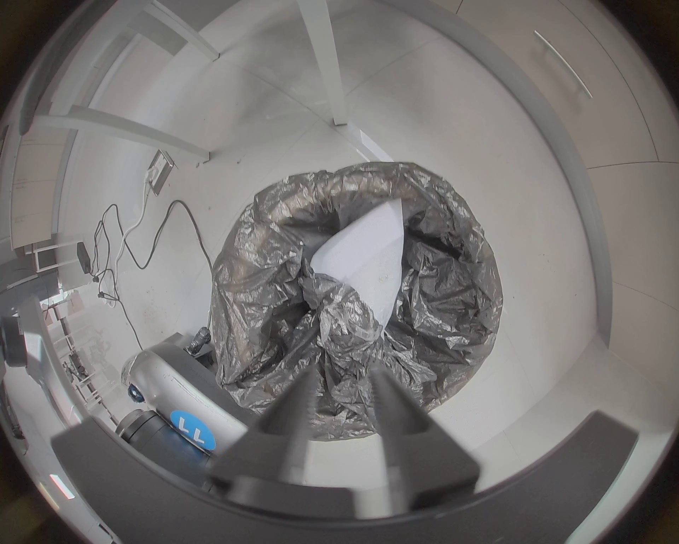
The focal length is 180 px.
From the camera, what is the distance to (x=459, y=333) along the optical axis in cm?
13.8

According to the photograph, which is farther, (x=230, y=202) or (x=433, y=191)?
(x=230, y=202)

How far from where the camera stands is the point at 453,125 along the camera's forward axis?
11.27 inches

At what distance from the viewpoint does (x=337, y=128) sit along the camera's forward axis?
1.028 ft

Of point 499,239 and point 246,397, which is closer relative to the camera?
point 246,397

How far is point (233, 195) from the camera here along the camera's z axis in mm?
363

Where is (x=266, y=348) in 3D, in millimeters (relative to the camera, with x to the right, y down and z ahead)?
(-53, 57, 126)

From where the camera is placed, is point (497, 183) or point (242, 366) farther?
point (497, 183)

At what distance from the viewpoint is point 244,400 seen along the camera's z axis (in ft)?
0.427

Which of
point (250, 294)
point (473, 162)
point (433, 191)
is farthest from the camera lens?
point (473, 162)

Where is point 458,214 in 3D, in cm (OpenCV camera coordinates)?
(7.7, -3.7, 10.2)

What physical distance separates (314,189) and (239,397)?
17.8 centimetres

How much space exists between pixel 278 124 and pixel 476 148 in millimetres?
431

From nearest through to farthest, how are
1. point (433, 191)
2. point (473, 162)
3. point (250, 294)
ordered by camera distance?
1. point (433, 191)
2. point (250, 294)
3. point (473, 162)

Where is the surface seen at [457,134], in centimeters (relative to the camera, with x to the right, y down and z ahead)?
(25.3, -29.0, 29.0)

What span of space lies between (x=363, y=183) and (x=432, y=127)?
1.199 feet

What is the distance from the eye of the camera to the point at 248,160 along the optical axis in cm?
34.2

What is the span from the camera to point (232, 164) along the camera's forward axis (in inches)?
13.63

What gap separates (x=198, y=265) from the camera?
41.1 centimetres

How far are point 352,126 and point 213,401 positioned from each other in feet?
1.861

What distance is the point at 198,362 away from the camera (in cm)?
28.6

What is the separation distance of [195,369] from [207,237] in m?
0.300

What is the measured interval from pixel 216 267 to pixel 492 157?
0.529 meters
